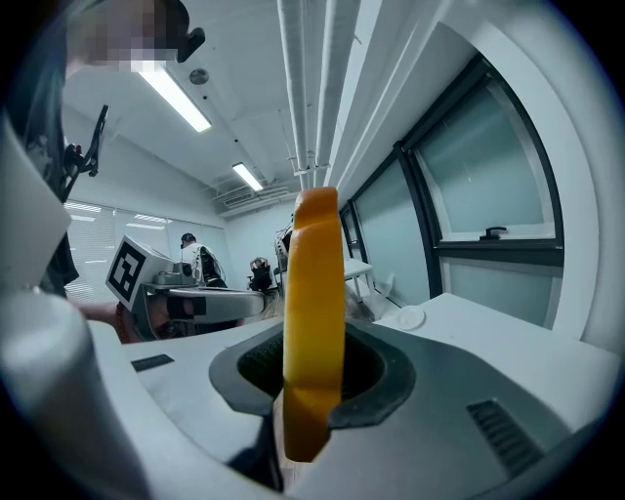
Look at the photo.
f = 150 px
the plate @ <409, 317> depth estimate: 0.5 m
farther of the spot at pixel <336, 184> and the spot at pixel <341, 308>: the spot at pixel <336, 184>
camera-to-spot at pixel <219, 246> distance: 3.9 m
d(the plate @ <409, 317>, the bread @ <313, 331>): 0.7 m
camera depth of the spot at pixel <270, 114>: 1.8 m
the spot at pixel <277, 135> depth estimate: 2.3 m
